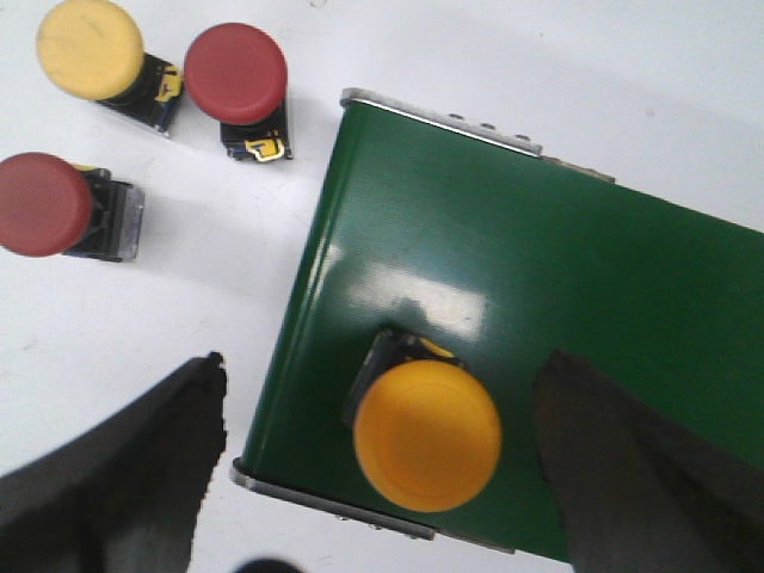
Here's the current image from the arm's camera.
From the hand's current position, the red button seen at (x=45, y=199) is to the left.
The up/down move of the end effector in its own frame that lines it up with the red button seen at (x=45, y=199) is 1.8 centimetres up.
For the fingertips to be even with the red button seen at (x=45, y=199), the arm must advance 11.3 centimetres.
